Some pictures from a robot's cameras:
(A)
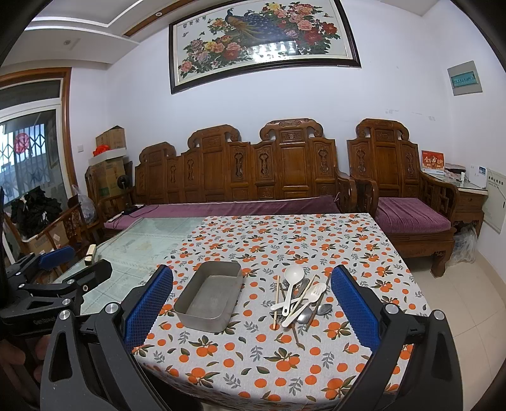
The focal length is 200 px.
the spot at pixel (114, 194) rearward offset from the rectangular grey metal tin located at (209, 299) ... 127.6 centimeters
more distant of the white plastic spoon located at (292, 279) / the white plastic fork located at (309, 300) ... the white plastic spoon
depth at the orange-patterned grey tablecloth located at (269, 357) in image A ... 30.0 centimeters
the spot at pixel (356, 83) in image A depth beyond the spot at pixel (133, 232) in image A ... 22.2 centimeters
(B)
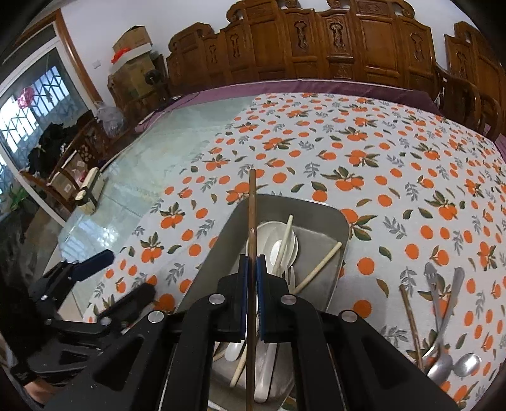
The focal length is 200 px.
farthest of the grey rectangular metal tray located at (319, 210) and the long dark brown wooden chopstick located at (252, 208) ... the grey rectangular metal tray
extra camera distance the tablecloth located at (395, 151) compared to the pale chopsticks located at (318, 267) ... 7.9 centimeters
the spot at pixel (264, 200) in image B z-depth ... 21.8 centimeters
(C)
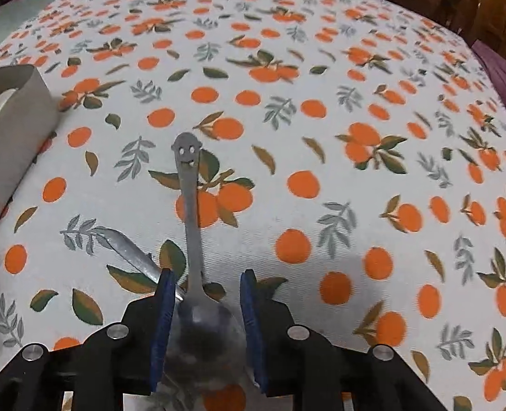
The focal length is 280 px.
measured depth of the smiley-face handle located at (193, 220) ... 16.0 centimeters
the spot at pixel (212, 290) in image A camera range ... 50.2 centimeters
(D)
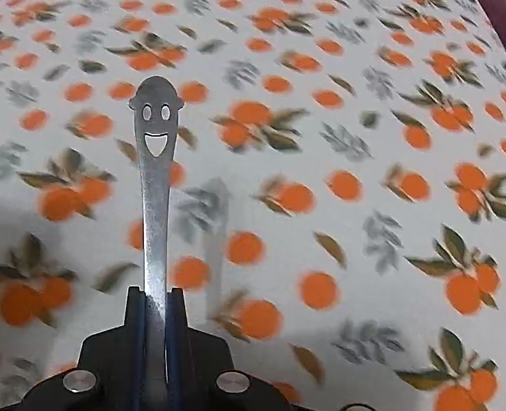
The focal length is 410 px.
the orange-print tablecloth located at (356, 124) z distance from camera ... 27.9 centimeters
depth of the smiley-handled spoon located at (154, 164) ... 13.9 centimeters
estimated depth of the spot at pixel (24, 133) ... 25.6 centimeters
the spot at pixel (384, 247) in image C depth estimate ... 16.3 centimeters
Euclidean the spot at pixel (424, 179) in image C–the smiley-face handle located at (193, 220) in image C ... 17.4 centimeters
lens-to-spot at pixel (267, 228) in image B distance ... 21.9 centimeters
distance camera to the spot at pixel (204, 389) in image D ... 8.1 centimeters
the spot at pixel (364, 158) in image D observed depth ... 26.3 centimeters
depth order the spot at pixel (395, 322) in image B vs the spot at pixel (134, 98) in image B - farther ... the spot at pixel (134, 98) in image B
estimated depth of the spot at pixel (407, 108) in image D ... 29.5 centimeters
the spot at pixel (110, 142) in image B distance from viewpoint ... 118.4 centimeters
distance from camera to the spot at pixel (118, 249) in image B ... 31.9 centimeters
